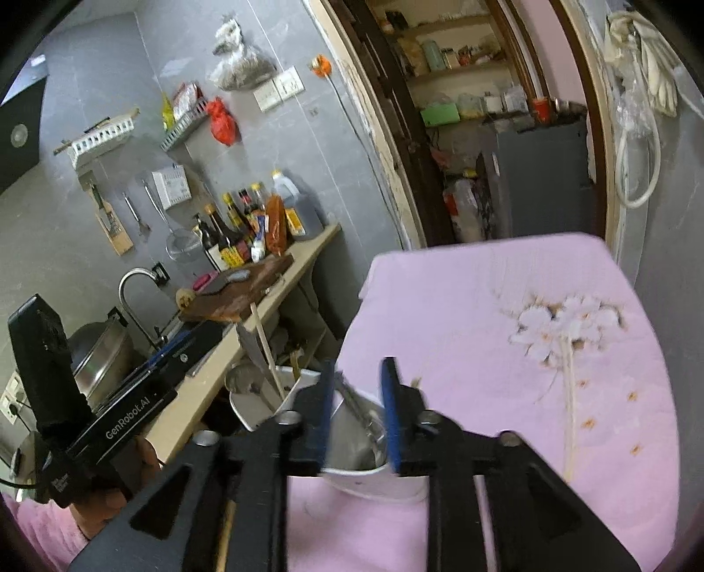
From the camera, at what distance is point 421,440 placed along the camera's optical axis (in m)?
0.071

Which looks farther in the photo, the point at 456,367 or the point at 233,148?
the point at 233,148

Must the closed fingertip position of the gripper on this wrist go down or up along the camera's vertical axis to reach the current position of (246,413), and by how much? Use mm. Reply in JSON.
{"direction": "down", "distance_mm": 78}

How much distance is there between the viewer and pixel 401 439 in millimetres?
72

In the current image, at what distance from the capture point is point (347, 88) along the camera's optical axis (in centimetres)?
58.8

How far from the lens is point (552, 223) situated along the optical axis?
916 mm

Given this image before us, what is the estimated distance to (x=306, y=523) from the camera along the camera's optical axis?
8.31 inches

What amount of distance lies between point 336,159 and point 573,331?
0.749 meters

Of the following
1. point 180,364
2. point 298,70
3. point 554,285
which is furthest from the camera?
point 298,70

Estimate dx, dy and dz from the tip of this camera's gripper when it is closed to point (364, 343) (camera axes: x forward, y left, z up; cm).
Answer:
(28.5, -1.5, -3.6)

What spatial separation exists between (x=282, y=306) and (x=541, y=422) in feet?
3.227

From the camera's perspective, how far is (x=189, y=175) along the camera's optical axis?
34.16 inches

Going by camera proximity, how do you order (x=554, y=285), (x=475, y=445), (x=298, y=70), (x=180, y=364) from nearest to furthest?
(x=475, y=445) → (x=180, y=364) → (x=554, y=285) → (x=298, y=70)

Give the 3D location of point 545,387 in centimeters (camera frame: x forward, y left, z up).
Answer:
(23.7, -21.6, -10.2)

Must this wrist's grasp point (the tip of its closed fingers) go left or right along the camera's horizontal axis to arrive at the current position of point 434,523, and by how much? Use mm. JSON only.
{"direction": "right", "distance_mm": 17}

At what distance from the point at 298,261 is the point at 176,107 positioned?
30.72 inches

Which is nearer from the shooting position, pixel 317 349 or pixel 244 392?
pixel 244 392

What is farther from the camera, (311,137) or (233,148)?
(233,148)

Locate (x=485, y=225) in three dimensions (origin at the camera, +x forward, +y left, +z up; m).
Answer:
(1.561, -0.846, 0.465)

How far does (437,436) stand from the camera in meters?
0.071

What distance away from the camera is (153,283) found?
780 mm

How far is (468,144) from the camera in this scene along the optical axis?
1543 millimetres

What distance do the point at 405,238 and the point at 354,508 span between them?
78.3cm

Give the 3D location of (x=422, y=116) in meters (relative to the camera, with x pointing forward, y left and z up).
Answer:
(1.444, -0.449, 1.181)

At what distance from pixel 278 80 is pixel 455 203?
1.241 m

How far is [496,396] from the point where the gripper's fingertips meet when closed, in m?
0.222

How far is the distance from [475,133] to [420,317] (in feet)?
5.705
